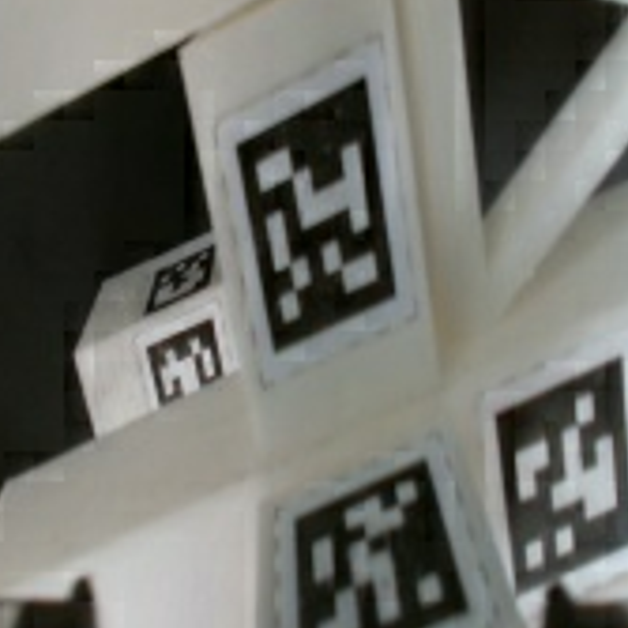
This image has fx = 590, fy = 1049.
- the spot at pixel x=362, y=599 camera range: 0.073 metres
- the spot at pixel x=77, y=148 vs the spot at pixel x=554, y=231 farther: the spot at pixel x=77, y=148
- the spot at pixel x=520, y=577 observed depth: 0.100 metres
